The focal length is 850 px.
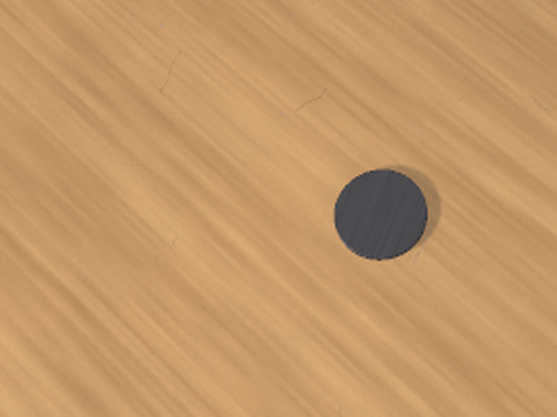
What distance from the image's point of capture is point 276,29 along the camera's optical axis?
0.238 m

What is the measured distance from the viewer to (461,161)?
21.4cm

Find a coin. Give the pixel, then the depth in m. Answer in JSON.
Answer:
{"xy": [381, 214], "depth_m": 0.212}

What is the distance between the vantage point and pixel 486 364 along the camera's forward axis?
195 millimetres

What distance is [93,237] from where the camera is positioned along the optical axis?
229 mm

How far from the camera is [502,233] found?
8.08 inches

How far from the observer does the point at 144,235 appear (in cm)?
22.6

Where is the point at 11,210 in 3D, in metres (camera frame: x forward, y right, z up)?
(0.236, -0.071, -0.001)

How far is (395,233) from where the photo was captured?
0.209 meters

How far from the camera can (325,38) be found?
23.4 centimetres
